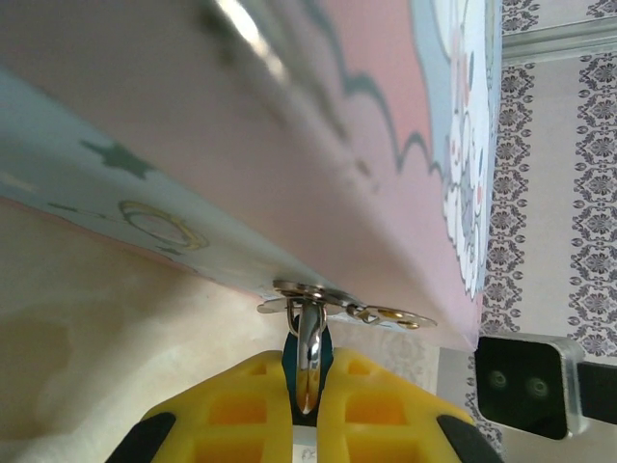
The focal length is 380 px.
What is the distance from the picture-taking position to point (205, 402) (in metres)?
0.07

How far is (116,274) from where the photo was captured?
91 millimetres

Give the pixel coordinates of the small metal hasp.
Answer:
[342, 309]

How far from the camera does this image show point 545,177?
60.6 centimetres

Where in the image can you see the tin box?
(290, 145)

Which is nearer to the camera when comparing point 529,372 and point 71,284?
point 71,284

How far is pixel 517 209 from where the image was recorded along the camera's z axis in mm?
619

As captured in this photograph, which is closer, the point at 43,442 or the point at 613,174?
the point at 43,442

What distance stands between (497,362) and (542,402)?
0.076 ft

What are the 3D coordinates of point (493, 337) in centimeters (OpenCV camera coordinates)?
(9.4, 5.0, 18.5)

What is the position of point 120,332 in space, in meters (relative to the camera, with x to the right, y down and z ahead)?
(-0.045, 0.024, 0.093)

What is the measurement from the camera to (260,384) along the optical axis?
0.07 m

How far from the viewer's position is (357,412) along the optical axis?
0.07 meters

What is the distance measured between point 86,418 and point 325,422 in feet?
0.20

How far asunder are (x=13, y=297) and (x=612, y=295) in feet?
2.29

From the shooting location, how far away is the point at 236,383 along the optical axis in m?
0.07

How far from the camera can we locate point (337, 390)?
0.07 meters

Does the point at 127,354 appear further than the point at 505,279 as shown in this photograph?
No
